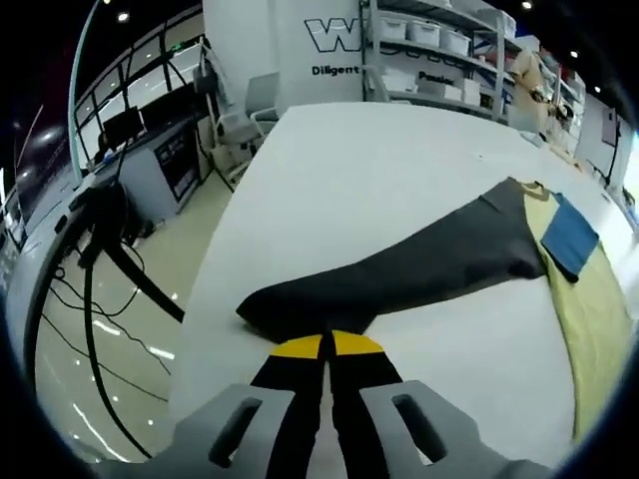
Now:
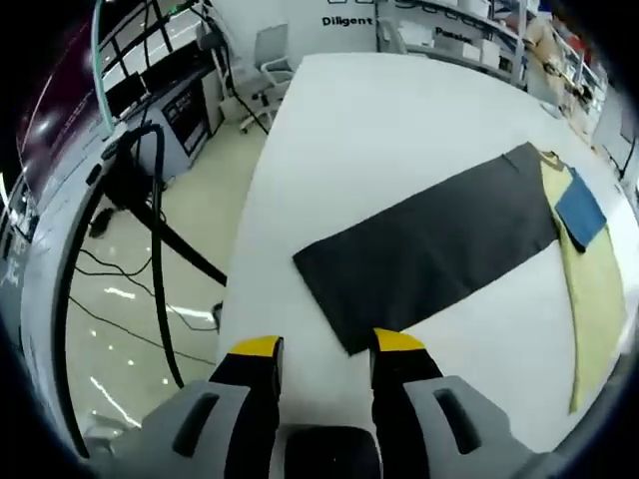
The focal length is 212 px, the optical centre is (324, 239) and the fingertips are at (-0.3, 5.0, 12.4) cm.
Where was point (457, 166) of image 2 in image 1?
[429, 213]
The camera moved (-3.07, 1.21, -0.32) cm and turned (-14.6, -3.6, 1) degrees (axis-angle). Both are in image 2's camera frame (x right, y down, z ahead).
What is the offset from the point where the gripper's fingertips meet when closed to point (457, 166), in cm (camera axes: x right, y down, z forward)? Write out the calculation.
In image 1: (429, 213)
Lens distortion: too large to triangulate
Depth ~ 19.4 cm
Right of the camera ~ 15.0 cm
Down from the camera ~ -8.3 cm
From the fingertips = (right, down, depth) - fingertips = (15.0, -8.3, 19.4) - (-0.3, 5.0, 12.4) = (15.3, -13.3, 7.0) cm
Between the fingers? no
